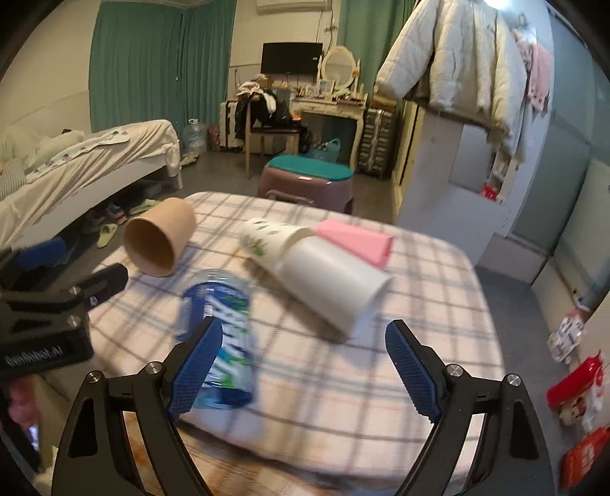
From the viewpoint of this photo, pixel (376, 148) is 205.1 centimetres away.
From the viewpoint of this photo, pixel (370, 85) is 195.8 centimetres away.
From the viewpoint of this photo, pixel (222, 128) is 244.5 centimetres away.
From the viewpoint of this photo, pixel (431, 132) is 88.9 centimetres away.
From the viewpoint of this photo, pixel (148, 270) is 27.2 centimetres away.
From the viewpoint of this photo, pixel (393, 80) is 65.4 centimetres away.
